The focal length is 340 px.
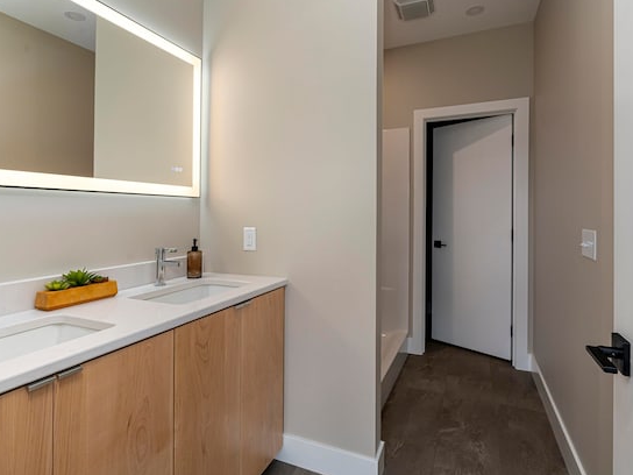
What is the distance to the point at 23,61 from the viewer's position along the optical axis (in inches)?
48.0

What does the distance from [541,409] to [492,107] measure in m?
2.29

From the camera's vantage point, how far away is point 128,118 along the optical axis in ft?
5.25

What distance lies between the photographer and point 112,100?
1520 mm

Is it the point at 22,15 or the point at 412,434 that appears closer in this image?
the point at 22,15

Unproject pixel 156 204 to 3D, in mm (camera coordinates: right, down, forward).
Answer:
(-801, -166, 1729)

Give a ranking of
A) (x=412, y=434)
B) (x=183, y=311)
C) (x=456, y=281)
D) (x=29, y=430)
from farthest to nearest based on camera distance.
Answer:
(x=456, y=281) > (x=412, y=434) > (x=183, y=311) > (x=29, y=430)

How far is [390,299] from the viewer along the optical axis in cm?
323

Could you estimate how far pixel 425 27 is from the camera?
112 inches

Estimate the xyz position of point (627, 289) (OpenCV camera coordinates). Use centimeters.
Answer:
(59, 10, 63)

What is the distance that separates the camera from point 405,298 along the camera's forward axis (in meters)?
3.15

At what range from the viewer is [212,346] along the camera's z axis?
1240 millimetres

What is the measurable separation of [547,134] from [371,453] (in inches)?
88.2

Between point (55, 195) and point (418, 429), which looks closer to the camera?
point (55, 195)

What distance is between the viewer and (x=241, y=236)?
1.86m

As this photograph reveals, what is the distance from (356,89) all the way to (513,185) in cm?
199

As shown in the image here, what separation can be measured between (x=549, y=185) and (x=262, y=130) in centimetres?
186

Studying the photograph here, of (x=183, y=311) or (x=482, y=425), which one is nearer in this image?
(x=183, y=311)

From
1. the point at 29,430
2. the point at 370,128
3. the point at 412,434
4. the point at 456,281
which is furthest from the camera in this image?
the point at 456,281

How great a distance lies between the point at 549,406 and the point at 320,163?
6.71 feet

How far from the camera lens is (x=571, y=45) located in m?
1.70

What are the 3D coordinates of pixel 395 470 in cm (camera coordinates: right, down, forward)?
(39, 115, 166)

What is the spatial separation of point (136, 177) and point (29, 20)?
645 mm
